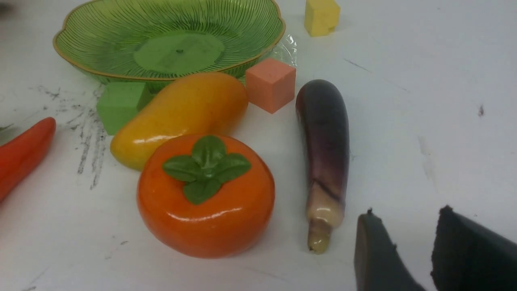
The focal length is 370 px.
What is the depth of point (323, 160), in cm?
26.5
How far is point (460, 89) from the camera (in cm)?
39.7
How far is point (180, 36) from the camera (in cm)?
48.1
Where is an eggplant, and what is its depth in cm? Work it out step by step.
Position in the image: (322, 114)
Endpoints: (307, 167), (349, 164)
Size in the image = sqrt((349 - 307)^2 + (167 - 164)^2) = 42 px
Physical size ≈ 3.1 cm
Depth = focal length * physical size / size in the image = 370 * 3.1 / 42 = 27.3 cm
